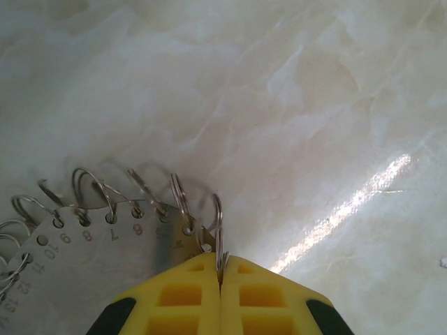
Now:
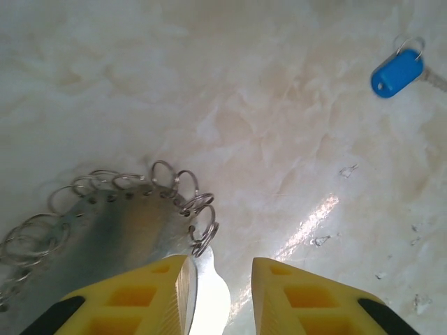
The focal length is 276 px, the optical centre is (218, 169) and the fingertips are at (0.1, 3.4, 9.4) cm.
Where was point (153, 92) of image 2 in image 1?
[198, 24]
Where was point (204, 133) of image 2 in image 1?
[278, 92]
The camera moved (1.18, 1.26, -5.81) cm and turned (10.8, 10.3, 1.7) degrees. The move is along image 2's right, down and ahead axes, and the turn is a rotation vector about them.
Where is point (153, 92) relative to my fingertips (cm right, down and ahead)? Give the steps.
In image 1: (198, 24)
Lens distortion: small
Corrected for the turn = (198, 24) rotated by (-10.8, -10.3, -1.7) degrees = (147, 83)
Disparity in y = 83 − 92 = -9 px, too small to triangulate
Estimated depth ≈ 16.5 cm
Right of the camera = (x − centre x) × depth / focal length = (153 − 218) × 16.5 / 276 = -3.9 cm
Down from the camera = (y − centre y) × depth / focal length = (92 − 169) × 16.5 / 276 = -4.6 cm
Offset = (right, down, depth) − fingertips = (-3.9, -4.6, 16.5) − (0.1, 3.4, 9.4) = (-4.0, -8.0, 7.1) cm
Would the fingertips close on that exact spot? no
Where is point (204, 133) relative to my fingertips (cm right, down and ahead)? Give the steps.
In image 1: (278, 92)
Lens distortion: small
Corrected for the turn = (278, 92) rotated by (-10.8, -10.3, -1.7) degrees = (225, 146)
Disparity in x = 225 − 204 = 21 px
Pixels from centre = 225 − 218 = 7 px
Depth = (focal length × move right − pixels from centre × move ahead) / disparity = (276 × 1.18 − 7 × (-5.81)) / 21 = (325.68 − (-40.67)) / 21 = 366.35 / 21 = 17.4 cm
Right of the camera = (x − centre x) × depth / focal length = (204 − 218) × 17.4 / 276 = -0.9 cm
Down from the camera = (y − centre y) × depth / focal length = (133 − 169) × 17.4 / 276 = -2.3 cm
Offset = (right, down, depth) − fingertips = (-0.9, -2.3, 17.4) − (0.1, 3.4, 9.4) = (-1.0, -5.7, 8.0) cm
Would the fingertips close on that exact spot? no
